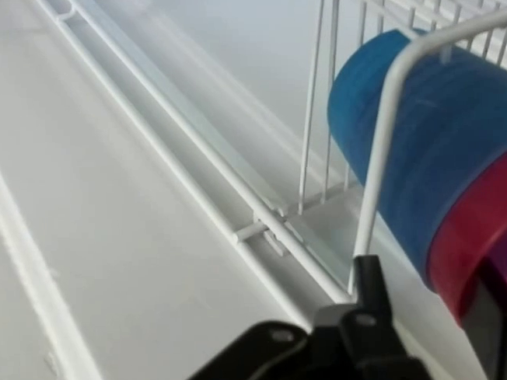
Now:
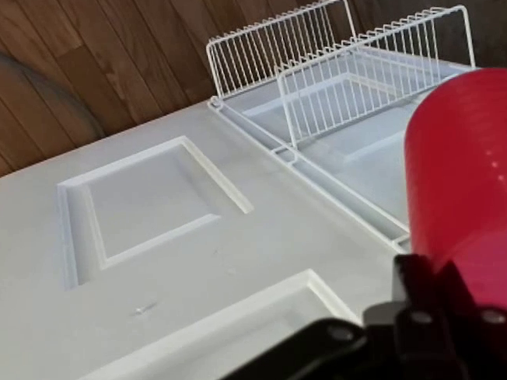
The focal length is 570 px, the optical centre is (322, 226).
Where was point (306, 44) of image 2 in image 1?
out of view
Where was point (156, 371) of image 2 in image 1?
out of view
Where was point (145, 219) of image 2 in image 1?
out of view
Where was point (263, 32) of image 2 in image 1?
out of view
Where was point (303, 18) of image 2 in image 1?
out of view
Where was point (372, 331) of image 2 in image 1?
on the gripper
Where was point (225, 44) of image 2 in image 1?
out of view
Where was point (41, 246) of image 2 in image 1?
out of view
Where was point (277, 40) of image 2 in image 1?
out of view
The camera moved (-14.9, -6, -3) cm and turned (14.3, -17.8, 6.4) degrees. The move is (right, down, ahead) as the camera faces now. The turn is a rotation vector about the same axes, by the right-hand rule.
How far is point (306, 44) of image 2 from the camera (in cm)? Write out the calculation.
Match in image 1: out of view, so can't triangulate
Estimated depth: about 118.8 cm
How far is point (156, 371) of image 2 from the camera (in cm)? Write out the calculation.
Match in image 1: out of view, so can't triangulate
Estimated depth: about 48.0 cm
